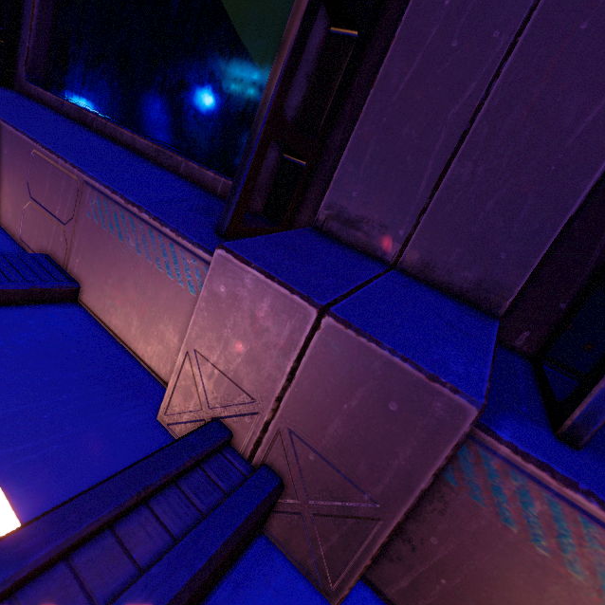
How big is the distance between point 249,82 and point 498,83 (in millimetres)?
1446

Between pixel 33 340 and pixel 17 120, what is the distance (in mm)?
1772

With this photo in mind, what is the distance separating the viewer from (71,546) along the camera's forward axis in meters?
0.61

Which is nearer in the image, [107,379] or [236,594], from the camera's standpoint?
[236,594]

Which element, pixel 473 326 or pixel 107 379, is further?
pixel 107 379

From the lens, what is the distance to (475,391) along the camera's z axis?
2.30 ft

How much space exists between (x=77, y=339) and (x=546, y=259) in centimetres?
201

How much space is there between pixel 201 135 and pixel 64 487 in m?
2.10

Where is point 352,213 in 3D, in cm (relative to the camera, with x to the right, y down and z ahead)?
(22, -39, 133)

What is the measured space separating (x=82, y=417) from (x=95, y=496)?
1.67 feet

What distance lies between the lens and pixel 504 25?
40.8 inches

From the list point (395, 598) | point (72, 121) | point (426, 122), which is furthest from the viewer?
point (72, 121)

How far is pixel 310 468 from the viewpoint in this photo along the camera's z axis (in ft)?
2.89

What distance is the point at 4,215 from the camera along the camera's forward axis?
2063 millimetres

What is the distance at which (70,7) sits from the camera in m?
2.75

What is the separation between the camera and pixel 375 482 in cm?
79

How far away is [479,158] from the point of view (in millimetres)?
1097

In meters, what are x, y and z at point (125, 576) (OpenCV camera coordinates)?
(-0.36, 0.56, 0.62)

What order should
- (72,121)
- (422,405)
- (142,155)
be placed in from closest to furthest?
1. (422,405)
2. (142,155)
3. (72,121)

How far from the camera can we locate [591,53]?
0.94 m

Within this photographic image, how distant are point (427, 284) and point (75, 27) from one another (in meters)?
3.82

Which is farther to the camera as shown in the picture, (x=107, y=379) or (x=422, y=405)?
(x=107, y=379)

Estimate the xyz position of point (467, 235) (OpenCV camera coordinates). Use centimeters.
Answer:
(61, -25, 113)
